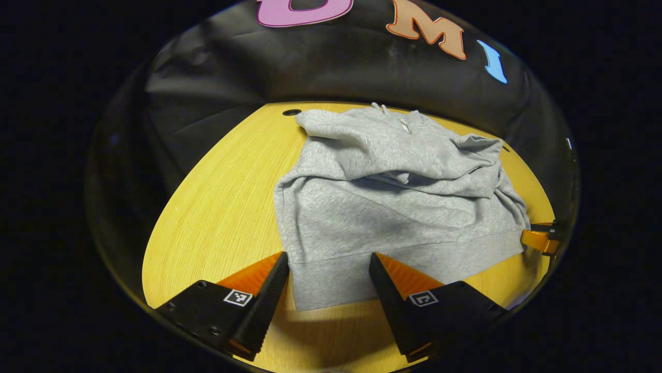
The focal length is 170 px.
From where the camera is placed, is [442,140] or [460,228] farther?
[442,140]

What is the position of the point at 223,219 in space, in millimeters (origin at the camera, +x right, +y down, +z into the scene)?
(-137, 44, 176)

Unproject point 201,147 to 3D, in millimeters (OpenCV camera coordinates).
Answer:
(-488, -176, 471)

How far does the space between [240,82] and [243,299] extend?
0.622 m

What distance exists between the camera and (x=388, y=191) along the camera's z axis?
0.652ft

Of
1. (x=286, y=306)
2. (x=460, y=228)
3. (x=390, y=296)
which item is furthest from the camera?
(x=460, y=228)

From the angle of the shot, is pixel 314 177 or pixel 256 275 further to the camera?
pixel 314 177

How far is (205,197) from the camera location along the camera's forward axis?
0.651 feet

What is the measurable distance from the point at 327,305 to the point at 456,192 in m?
0.223

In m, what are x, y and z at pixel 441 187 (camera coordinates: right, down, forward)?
(0.150, -0.002, 0.188)

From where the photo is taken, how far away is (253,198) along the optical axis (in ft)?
0.656

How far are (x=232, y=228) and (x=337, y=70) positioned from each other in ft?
1.741

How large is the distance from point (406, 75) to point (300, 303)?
25.72 inches

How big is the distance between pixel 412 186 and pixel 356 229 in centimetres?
10.1

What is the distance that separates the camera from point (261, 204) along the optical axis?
19.5 centimetres

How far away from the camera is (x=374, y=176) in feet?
0.650

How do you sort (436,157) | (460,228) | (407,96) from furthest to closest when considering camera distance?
(407,96)
(436,157)
(460,228)

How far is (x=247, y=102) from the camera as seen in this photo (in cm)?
46.1

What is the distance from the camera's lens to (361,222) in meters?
0.168

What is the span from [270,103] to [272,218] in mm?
520

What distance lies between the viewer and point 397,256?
0.139 metres

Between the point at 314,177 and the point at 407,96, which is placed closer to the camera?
the point at 314,177

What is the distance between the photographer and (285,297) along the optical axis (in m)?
0.118
